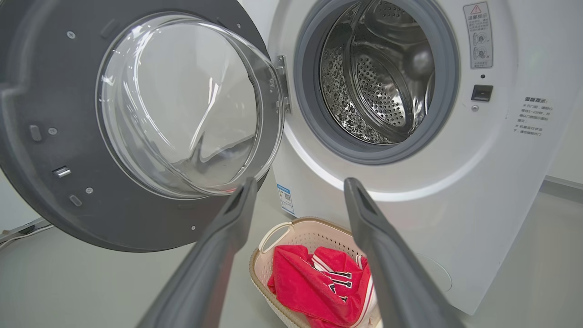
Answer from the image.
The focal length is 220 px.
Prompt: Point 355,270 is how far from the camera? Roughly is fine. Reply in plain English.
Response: Point 355,270 is at a depth of 516 millimeters.

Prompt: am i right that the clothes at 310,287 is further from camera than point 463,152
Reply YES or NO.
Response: YES

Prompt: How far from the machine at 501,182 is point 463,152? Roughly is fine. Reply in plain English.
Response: A string stretched from point 463,152 to the machine at 501,182 would measure 65 millimeters.

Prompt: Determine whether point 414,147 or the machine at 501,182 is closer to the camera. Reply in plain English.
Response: In the comparison between point 414,147 and the machine at 501,182, the closer to the camera is the machine at 501,182.

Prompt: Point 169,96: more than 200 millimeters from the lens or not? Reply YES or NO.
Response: YES

